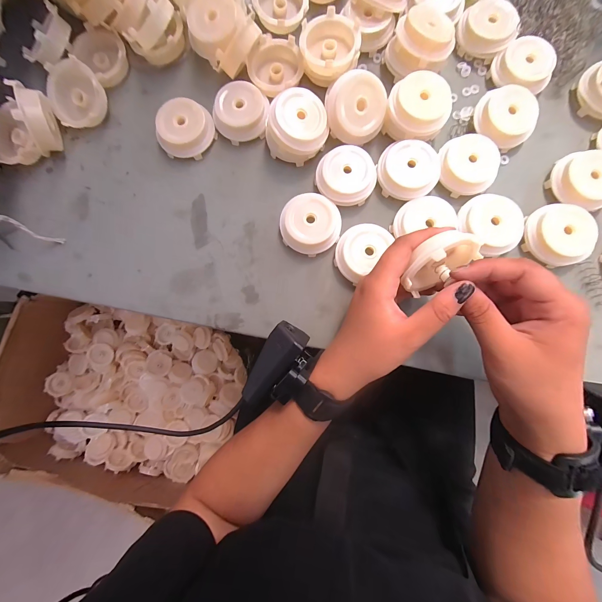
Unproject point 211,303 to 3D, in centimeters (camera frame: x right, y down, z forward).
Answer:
(-8.8, 0.2, 26.3)

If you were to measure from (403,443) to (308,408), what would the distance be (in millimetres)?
202

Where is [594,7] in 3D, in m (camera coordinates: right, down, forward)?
(0.307, -0.307, 0.277)

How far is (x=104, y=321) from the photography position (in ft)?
2.320

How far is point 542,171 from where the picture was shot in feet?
0.878

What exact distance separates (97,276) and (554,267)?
447mm

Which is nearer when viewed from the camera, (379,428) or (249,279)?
(249,279)

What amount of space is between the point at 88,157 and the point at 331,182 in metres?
0.259

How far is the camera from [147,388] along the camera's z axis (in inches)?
26.06

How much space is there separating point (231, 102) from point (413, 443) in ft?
1.463

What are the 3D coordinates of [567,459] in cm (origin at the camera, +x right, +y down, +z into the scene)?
(17.5, 10.4, 17.4)

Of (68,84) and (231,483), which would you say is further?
(68,84)

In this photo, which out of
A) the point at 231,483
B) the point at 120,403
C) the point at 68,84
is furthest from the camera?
the point at 120,403

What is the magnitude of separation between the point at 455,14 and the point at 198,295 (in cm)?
39.0

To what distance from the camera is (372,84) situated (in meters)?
0.243

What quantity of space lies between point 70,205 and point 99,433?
662 mm

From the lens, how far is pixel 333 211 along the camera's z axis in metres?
0.252

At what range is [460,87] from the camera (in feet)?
0.920

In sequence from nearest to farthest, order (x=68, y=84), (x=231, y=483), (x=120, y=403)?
(x=231, y=483)
(x=68, y=84)
(x=120, y=403)

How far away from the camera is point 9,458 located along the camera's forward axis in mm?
580

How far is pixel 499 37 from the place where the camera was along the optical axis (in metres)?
0.270

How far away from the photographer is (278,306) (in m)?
0.262

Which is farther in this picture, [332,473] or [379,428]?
[379,428]
